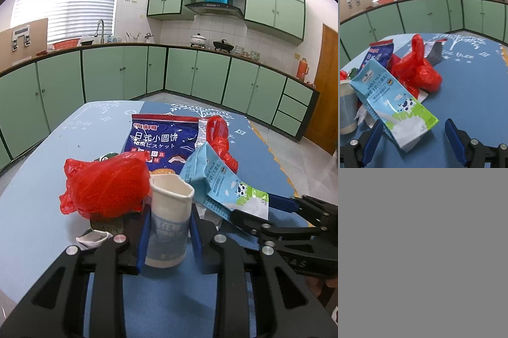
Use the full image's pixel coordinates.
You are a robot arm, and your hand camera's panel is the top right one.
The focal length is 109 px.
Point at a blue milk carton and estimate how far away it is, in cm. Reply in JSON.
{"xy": [394, 105], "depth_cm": 11.9}
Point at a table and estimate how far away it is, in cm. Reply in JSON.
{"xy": [476, 86], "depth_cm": 16.9}
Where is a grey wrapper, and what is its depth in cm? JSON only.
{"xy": [435, 52], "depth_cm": 21.8}
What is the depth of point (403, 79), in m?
0.158
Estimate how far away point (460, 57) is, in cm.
24.0
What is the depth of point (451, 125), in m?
0.098
